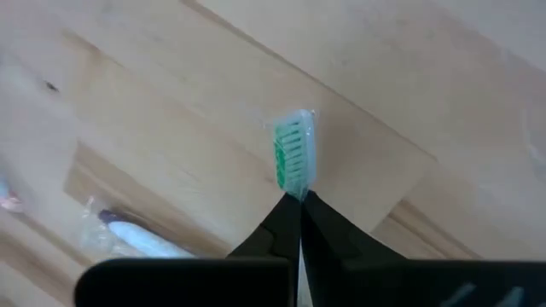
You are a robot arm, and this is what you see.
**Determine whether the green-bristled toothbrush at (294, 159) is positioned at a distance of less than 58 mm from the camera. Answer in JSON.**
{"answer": false}

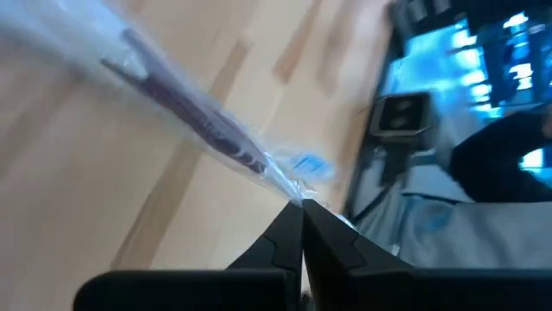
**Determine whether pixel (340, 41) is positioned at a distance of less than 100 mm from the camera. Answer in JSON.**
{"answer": false}

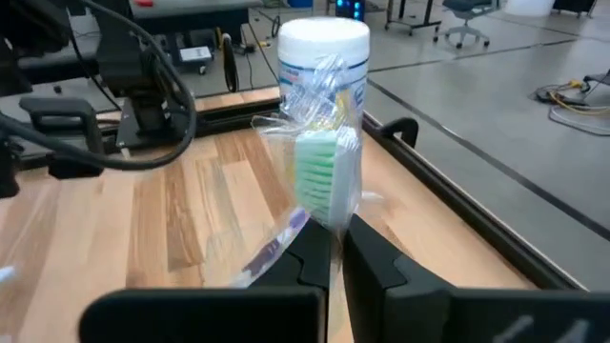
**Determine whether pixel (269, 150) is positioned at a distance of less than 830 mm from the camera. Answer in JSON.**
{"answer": true}

